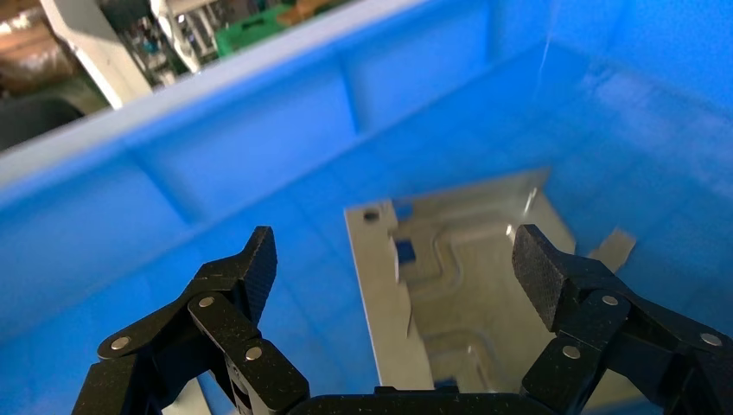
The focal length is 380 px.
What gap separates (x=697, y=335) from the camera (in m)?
0.092

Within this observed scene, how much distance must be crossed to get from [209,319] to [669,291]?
0.816 feet

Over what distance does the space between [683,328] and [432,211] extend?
0.556 ft

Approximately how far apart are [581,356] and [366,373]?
147mm

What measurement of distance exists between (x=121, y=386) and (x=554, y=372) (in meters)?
0.092

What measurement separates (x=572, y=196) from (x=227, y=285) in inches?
9.64

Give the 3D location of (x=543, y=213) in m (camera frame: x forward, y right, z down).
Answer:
(0.250, 0.117, 0.001)

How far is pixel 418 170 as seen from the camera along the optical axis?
0.998 ft

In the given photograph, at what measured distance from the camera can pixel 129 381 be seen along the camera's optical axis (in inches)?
3.17

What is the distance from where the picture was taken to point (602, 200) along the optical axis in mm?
263

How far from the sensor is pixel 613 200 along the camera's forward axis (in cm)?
26.1

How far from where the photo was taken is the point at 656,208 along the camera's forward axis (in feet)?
0.827

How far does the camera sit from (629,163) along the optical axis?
278mm

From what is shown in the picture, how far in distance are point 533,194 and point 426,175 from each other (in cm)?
8.2

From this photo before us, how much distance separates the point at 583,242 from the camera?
0.245 meters

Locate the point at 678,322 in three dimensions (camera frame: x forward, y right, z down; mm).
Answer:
(97, 81, 29)

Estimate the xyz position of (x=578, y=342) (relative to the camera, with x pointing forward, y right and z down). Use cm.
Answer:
(8.8, 5.0, 3.1)

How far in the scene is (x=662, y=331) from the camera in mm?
96
